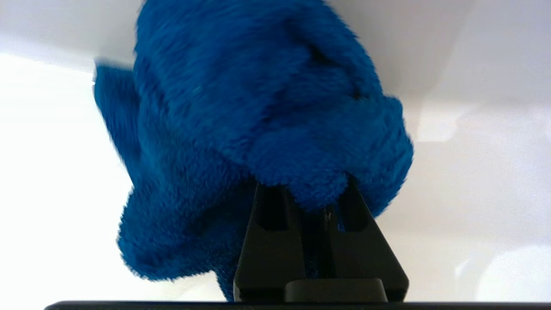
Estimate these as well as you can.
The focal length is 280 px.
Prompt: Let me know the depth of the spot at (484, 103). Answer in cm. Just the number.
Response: 17.7

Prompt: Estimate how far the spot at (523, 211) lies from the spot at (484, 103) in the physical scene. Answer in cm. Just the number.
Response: 7.6

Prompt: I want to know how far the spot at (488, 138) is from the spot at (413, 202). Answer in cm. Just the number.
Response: 6.2

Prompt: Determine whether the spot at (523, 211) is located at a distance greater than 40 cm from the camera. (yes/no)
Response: No

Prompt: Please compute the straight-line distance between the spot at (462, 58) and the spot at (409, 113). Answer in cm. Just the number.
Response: 4.3

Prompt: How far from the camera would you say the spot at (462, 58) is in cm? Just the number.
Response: 16.7

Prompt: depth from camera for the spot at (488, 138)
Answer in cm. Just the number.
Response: 18.0

